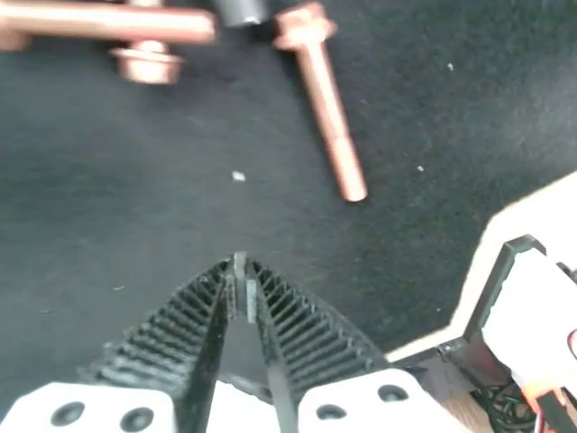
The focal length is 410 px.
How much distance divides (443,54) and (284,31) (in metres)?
0.06

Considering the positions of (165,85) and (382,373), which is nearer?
(382,373)

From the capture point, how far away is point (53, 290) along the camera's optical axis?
0.585 ft

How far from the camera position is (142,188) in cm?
16.4

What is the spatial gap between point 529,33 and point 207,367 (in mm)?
158

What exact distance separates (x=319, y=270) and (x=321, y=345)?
92 mm

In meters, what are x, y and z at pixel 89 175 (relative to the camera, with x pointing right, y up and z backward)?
(-0.074, 0.013, -0.161)

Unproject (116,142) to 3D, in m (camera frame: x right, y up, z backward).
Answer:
(-0.062, 0.025, -0.157)

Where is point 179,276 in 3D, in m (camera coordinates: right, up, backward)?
(-0.043, -0.029, -0.179)

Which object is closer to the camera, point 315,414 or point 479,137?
point 315,414

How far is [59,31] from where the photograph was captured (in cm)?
12.9

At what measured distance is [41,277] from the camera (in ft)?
0.58

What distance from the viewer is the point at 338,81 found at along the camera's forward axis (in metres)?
0.15

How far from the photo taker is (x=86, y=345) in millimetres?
190

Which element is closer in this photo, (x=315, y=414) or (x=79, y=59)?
(x=315, y=414)

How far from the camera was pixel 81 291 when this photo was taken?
0.588 ft

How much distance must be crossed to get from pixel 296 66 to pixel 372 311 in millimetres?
115

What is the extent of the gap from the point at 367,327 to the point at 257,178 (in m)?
0.09

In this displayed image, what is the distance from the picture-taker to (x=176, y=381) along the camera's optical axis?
8.0 cm

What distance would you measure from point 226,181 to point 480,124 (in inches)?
4.03

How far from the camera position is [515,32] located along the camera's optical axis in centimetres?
15.0
